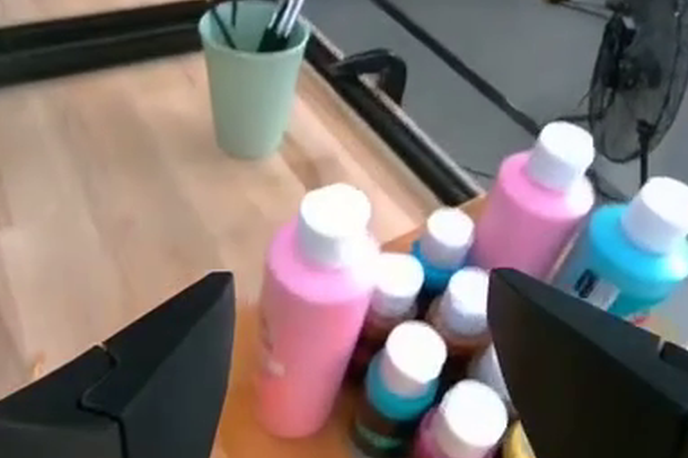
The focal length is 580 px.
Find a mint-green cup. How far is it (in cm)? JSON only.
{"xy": [252, 76], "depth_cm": 42.5}
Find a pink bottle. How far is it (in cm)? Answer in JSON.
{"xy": [324, 250], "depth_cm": 22.8}
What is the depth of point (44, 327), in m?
0.355
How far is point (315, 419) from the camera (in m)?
0.315
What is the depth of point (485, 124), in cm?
204.2
